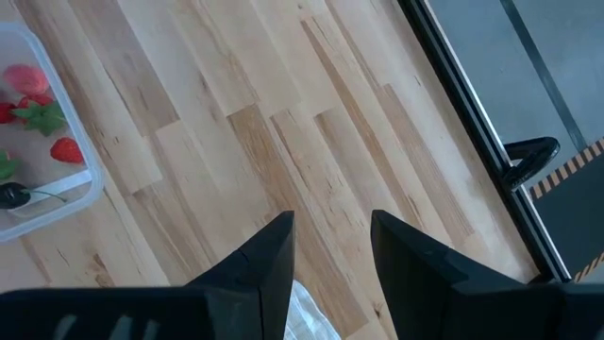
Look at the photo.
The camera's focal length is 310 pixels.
- Which half of the frame is the better place to drop a tool that must not touch the green-topped strawberry at (7, 161), right or left?
A) right
B) left
- A) right
- Gripper's leading side when heading for the small red fruit at (66, 152), camera view: right or left?
A) right
B) left
- B) left
- Would pulling the small red fruit at (66, 152) to the right bring it closer to the centre of the photo?
A) yes
B) no
- A) yes
- Should a rope on the green-topped strawberry at (7, 161) be pulled leftwards to centre it in the frame?
A) yes
B) no
- B) no
